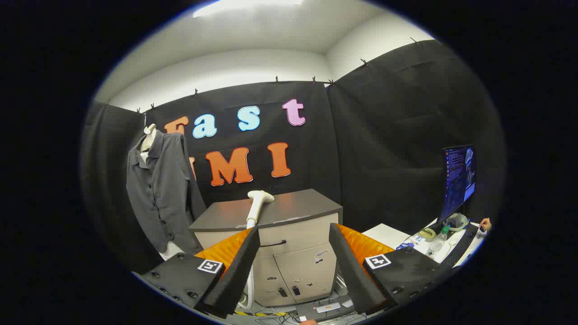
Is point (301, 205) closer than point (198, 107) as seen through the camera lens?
Yes

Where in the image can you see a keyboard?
(460, 248)

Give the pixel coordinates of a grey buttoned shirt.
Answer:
[160,189]

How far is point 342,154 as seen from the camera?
4.501 ft

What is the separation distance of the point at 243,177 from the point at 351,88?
137.0 centimetres

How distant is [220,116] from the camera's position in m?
1.171

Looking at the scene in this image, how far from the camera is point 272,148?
4.270 feet

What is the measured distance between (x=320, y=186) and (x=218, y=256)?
1.356m

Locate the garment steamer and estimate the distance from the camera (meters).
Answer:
(257, 205), 0.537 meters

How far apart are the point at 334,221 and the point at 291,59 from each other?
199.3 centimetres

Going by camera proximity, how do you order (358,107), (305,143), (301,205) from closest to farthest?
1. (301,205)
2. (358,107)
3. (305,143)

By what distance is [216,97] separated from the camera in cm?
115.5

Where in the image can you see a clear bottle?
[439,239]

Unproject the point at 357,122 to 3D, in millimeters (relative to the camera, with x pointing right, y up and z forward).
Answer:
(567, 460, 1152)

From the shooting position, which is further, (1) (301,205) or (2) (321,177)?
(2) (321,177)

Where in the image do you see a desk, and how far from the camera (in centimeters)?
[388, 234], 77.3 centimeters

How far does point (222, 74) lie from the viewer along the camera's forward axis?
1.193m

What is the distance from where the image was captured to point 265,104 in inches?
49.60

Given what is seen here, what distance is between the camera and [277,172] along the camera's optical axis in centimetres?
133.6

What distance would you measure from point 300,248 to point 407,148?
96.3 centimetres

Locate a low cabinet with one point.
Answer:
(294, 253)

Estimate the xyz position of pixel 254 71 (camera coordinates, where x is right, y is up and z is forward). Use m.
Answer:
(-0.421, 1.243, 1.275)

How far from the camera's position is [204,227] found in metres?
0.418
